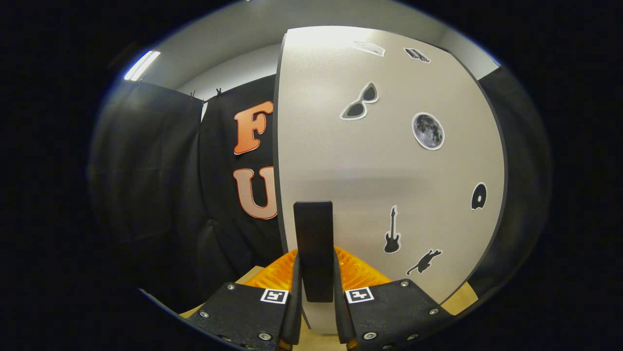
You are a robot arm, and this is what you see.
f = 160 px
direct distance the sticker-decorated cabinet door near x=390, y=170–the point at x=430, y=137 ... 2.7 inches
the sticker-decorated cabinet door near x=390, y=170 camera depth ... 6.1 inches
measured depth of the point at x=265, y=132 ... 29.0 inches
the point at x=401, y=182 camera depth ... 6.1 inches
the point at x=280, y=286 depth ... 3.1 inches
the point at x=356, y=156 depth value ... 6.3 inches
